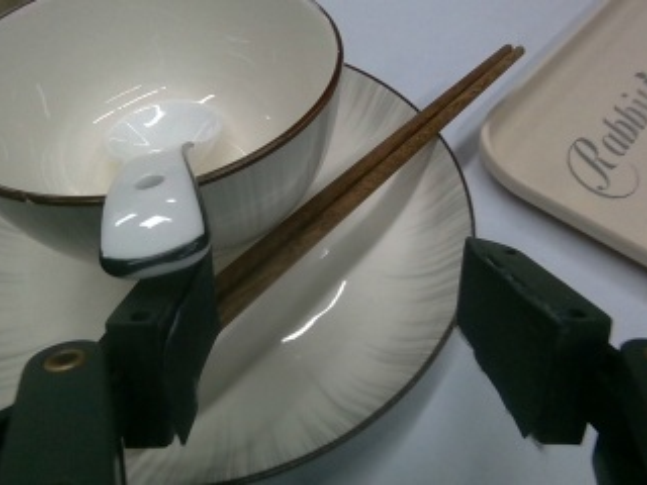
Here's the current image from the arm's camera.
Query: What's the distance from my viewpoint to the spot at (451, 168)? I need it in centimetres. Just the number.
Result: 16.1
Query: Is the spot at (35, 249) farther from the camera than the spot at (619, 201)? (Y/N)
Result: N
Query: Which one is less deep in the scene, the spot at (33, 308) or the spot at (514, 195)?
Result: spot at (33, 308)
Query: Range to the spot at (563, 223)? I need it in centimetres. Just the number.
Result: 18.8
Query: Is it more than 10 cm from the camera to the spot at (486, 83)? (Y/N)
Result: Y
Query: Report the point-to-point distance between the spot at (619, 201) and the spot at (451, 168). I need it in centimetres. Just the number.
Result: 8.6
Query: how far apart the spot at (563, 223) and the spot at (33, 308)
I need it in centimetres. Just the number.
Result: 20.5
